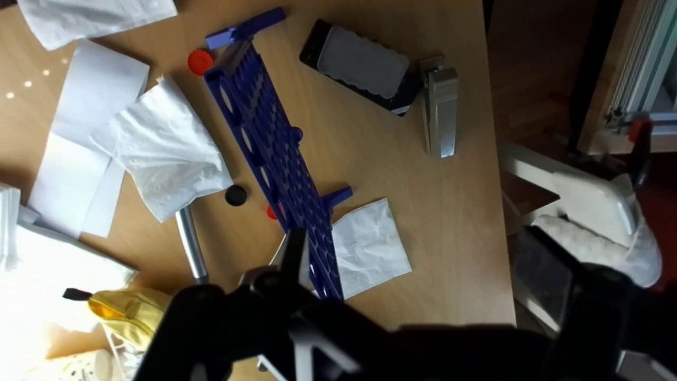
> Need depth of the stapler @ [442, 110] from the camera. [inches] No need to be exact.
Maybe 20 in.
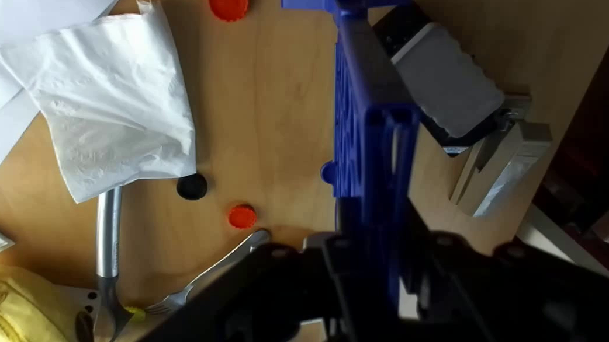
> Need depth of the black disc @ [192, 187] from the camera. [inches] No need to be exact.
Maybe 17 in.
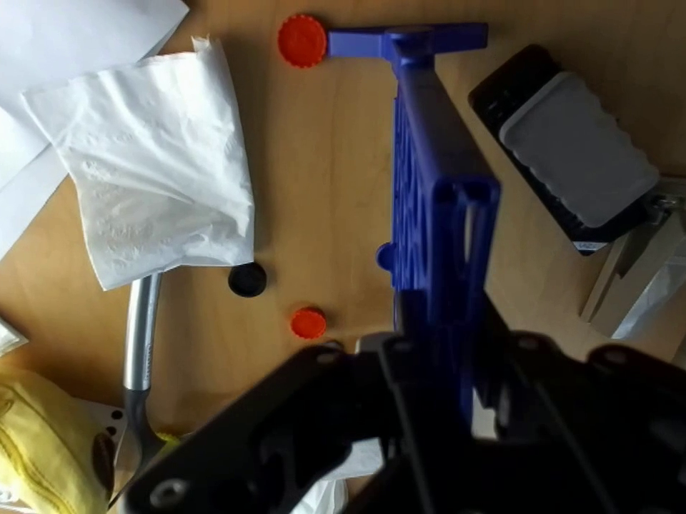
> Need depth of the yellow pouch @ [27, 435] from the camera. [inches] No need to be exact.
Maybe 18 in.
